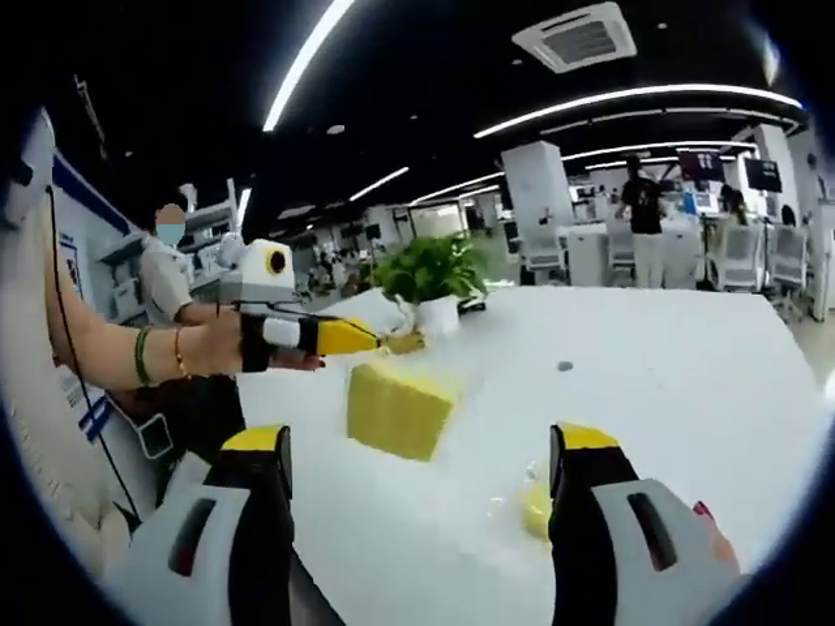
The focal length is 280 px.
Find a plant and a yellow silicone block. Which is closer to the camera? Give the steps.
Plant: pixel (433, 268), depth ≈ 80.9 cm
Yellow silicone block: pixel (398, 410), depth ≈ 20.7 cm
Compare the depths: 20.7 < 80.9
Closer: yellow silicone block
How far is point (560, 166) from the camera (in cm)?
442.1
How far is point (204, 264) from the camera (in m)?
1.805
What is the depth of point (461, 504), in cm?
29.8
